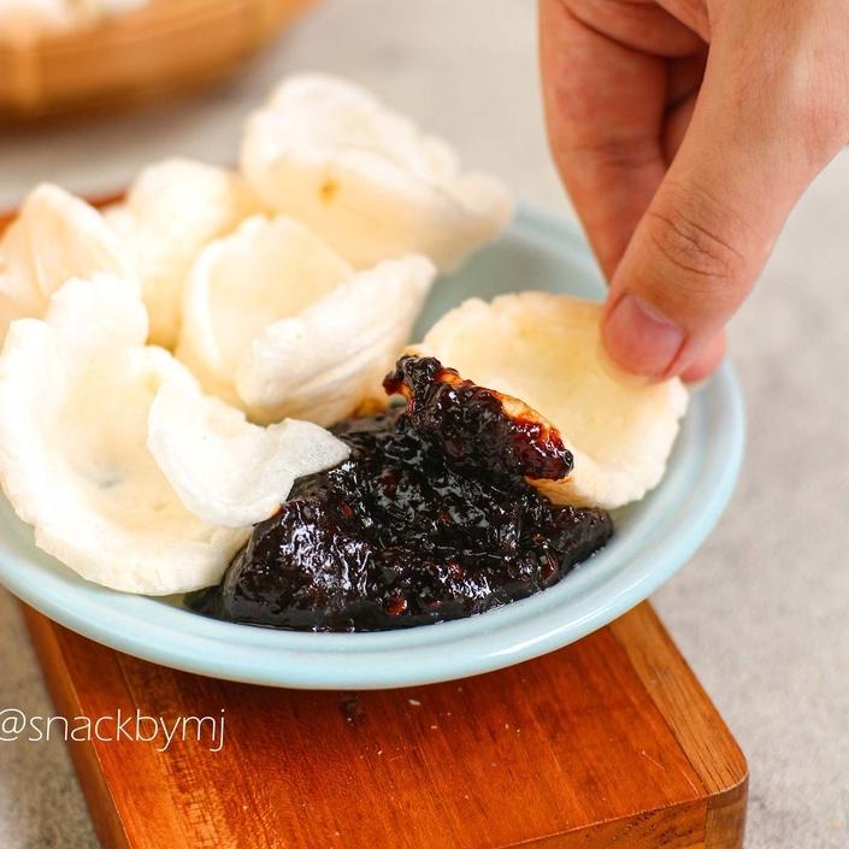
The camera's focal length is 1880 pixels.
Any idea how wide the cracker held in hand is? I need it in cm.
Roughly 5.5 cm.
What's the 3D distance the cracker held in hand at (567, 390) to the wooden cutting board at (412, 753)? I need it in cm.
About 8.8 cm apart.
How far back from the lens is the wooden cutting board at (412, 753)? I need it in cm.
Looks like 36.3 cm.
